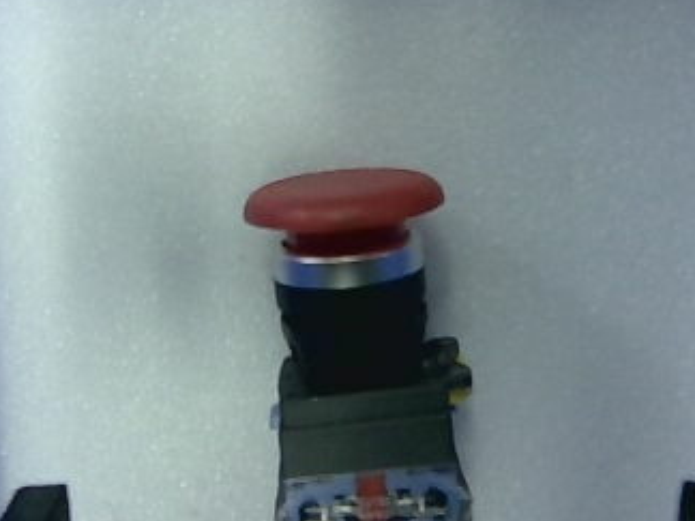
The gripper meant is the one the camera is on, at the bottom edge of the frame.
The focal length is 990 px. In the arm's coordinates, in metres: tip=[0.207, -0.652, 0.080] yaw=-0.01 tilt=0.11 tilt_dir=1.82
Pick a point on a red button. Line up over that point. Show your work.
Red button: pixel (355, 378)
Where the gripper would land: (377, 453)
Error right in the picture ≈ -0.003 m
Error up in the picture ≈ 0.014 m
Picture right, in the arm's axes = (cos(yaw), sin(yaw)) = (cos(-0.01), sin(-0.01)) = (1.000, -0.010)
Picture up, in the arm's axes = (-sin(yaw), cos(yaw)) = (0.010, 1.000)
Move = error right · picture right + error up · picture up = -0.003 · (1.000, -0.010) + 0.014 · (0.010, 1.000) = (-0.003, 0.014) m
Target = tip + move = (0.207, -0.652) + (-0.003, 0.014) = (0.204, -0.638) m
Distance to move = √((-0.003)² + 0.014²) = 0.014 m
Already lined up (within 0.02 m)? 0.014 < 0.02, so yes
